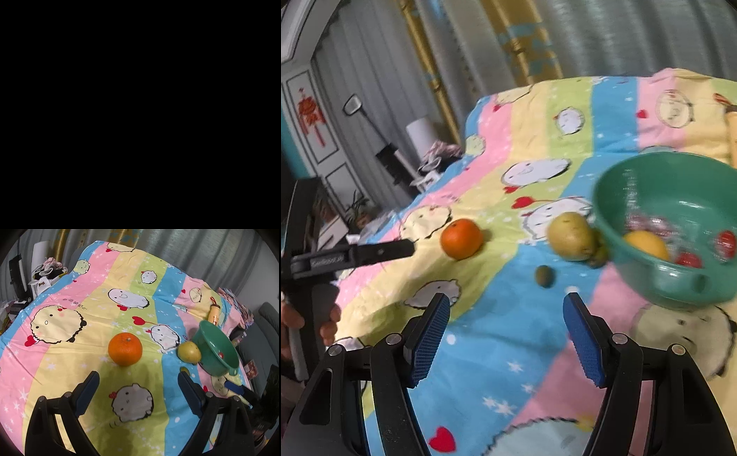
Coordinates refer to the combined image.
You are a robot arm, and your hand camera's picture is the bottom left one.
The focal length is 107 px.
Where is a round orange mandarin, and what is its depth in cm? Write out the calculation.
Position in the image: (125, 348)
Opposite edges: (119, 333), (131, 365)
Apparent span = sqrt((131 - 119)^2 + (365 - 333)^2) = 34 px
Real span: about 6.1 cm
Distance = focal length * real span / apparent span = 107 * 6.1 / 34 = 19.2 cm
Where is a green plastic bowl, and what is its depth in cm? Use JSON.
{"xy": [218, 349], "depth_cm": 35.8}
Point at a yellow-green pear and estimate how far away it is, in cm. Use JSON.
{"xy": [189, 351], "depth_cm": 23.8}
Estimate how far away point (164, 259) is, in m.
0.702
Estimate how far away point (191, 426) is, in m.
0.145
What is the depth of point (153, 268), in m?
0.426
